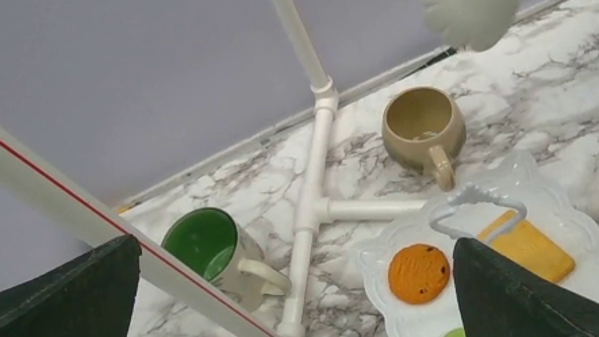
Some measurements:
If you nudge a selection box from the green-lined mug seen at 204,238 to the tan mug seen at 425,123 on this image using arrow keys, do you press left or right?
right
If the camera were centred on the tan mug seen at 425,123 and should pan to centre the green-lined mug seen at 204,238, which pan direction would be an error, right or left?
right
